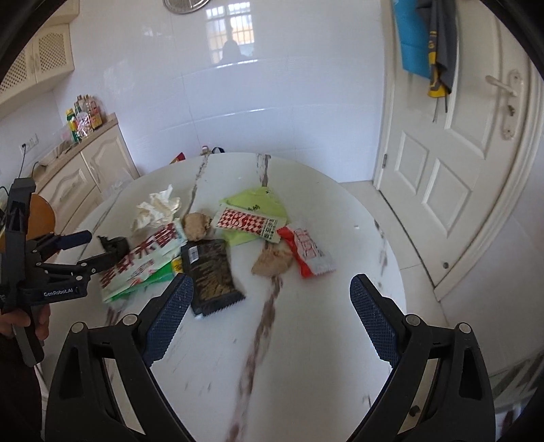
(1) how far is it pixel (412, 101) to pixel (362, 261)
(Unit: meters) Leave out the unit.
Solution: 0.974
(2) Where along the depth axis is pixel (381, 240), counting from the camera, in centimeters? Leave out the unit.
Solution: 19.9
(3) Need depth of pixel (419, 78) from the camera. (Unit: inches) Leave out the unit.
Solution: 23.0
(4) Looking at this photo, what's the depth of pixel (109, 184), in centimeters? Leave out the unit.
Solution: 91.3
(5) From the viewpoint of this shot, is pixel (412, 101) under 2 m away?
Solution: yes
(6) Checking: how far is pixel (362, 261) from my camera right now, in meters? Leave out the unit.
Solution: 0.181
